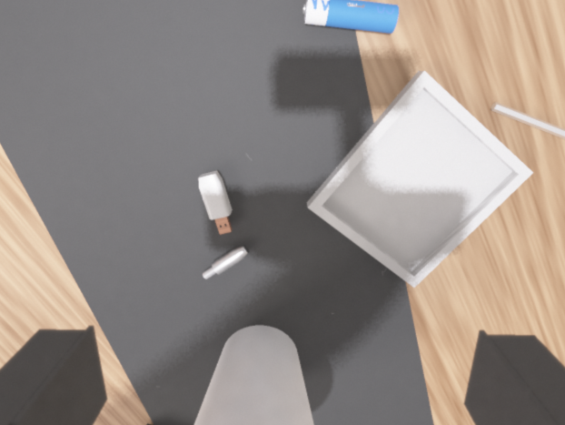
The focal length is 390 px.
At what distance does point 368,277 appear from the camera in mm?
279

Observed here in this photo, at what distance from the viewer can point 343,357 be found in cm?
30.4

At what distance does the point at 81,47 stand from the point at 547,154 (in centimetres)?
29.6

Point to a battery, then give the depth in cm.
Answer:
(351, 14), 20.7 cm

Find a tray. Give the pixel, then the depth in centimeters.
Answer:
(418,181), 25.1 centimeters

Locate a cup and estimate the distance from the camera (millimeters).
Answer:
(256, 387), 226 millimeters

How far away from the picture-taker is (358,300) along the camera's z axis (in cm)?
28.6

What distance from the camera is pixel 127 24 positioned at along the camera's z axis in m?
0.221

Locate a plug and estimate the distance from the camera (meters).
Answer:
(215, 200), 0.246 meters

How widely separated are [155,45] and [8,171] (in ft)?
0.423

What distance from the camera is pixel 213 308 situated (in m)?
0.288

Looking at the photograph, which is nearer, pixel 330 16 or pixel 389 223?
pixel 330 16

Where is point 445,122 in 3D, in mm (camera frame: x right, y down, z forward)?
(101, -55, 238)

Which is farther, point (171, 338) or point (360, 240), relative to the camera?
point (171, 338)

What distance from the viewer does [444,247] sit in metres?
0.260

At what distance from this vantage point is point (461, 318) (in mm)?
293

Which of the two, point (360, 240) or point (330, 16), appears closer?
point (330, 16)

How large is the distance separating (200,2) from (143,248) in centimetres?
16.2

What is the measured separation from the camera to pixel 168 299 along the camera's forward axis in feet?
0.935

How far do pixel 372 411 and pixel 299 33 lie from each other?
0.297 m

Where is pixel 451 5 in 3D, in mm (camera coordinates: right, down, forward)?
(96, -117, 219)
